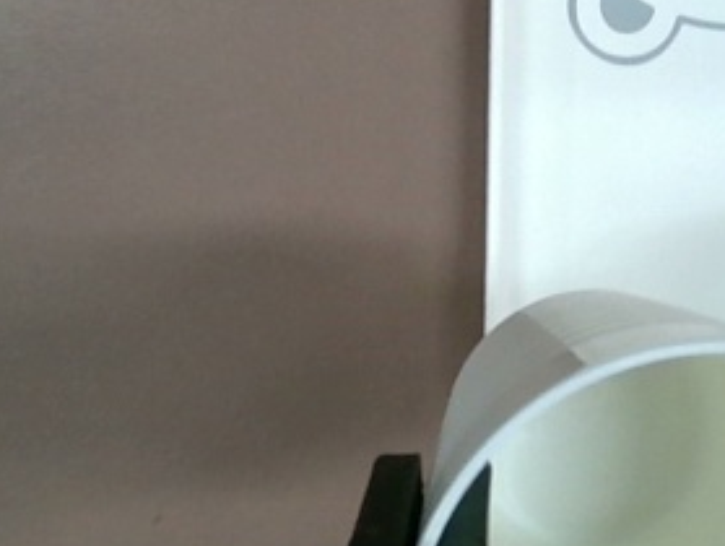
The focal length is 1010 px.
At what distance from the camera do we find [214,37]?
0.270m

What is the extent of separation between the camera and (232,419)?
297mm

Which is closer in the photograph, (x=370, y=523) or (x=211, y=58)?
(x=370, y=523)

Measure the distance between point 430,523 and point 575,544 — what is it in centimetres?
9.6

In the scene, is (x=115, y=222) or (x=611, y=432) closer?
(x=611, y=432)

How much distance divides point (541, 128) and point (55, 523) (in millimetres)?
177

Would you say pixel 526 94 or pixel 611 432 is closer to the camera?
pixel 611 432

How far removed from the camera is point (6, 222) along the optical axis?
0.284 metres

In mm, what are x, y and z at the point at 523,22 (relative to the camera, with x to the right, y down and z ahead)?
(43, -68, 264)

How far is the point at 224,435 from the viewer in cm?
29.9

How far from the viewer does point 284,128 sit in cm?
27.6

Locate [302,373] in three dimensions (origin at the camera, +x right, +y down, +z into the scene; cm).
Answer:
(-1.6, 2.8, 29.3)

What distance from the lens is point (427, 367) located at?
292 mm

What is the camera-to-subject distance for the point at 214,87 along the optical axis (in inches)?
10.77

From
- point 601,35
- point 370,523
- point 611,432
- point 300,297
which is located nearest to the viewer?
point 370,523

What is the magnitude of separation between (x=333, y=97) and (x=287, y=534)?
0.128 meters

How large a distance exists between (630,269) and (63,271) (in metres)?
0.156

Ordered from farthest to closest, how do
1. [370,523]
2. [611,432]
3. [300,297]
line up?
[300,297] → [611,432] → [370,523]

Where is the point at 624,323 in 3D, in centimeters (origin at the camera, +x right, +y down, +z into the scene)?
(4.7, 0.9, 17.7)

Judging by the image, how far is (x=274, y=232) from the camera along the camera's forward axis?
0.283 meters

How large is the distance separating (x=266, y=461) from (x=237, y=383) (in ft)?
0.081

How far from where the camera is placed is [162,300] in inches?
11.36

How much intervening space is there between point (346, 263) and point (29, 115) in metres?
0.093
